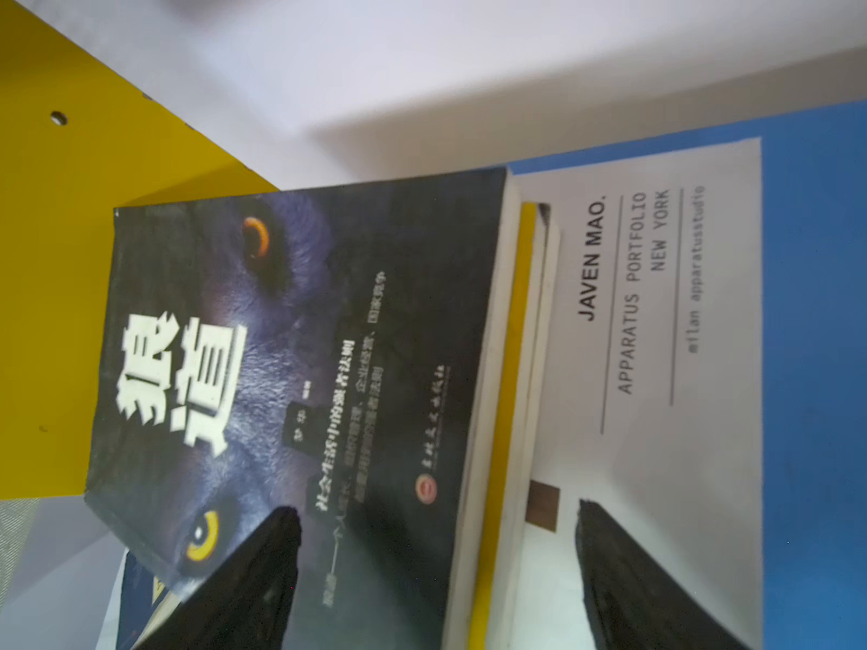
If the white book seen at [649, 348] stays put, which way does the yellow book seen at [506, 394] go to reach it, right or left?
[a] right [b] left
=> a
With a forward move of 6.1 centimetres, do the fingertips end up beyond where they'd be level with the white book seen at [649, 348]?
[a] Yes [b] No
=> a
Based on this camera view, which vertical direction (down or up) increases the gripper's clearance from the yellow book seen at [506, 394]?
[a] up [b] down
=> b
